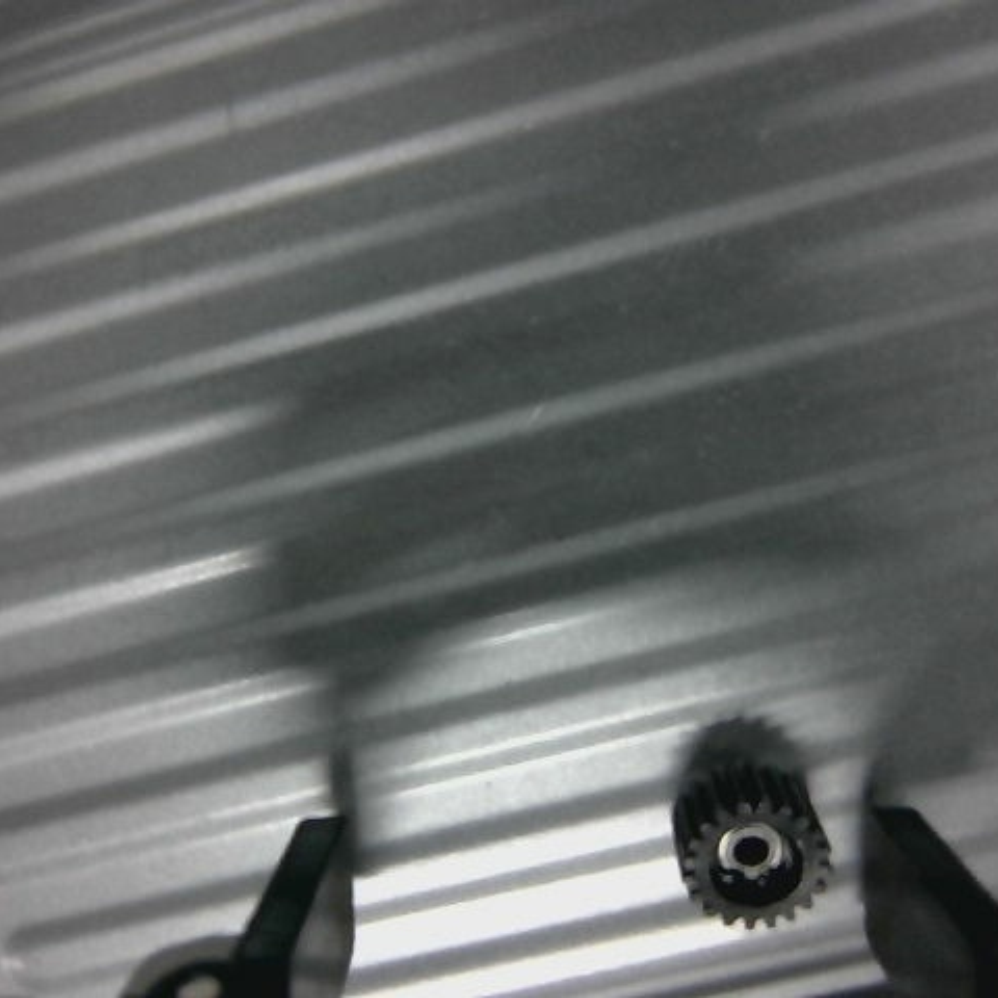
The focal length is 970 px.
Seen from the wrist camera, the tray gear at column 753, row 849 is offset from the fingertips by 20 mm right.
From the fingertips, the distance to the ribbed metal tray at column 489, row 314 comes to 89 mm.
